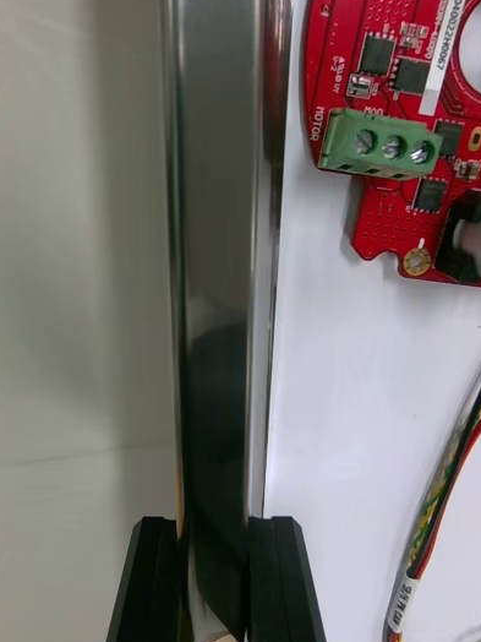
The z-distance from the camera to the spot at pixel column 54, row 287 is 10.0 cm.
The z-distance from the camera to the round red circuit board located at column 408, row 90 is 10.5 cm.
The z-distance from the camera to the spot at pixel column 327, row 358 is 13.1 cm.
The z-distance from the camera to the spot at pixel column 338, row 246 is 11.9 cm.
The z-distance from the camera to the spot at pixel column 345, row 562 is 16.7 cm.
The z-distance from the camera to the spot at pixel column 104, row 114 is 8.9 cm.
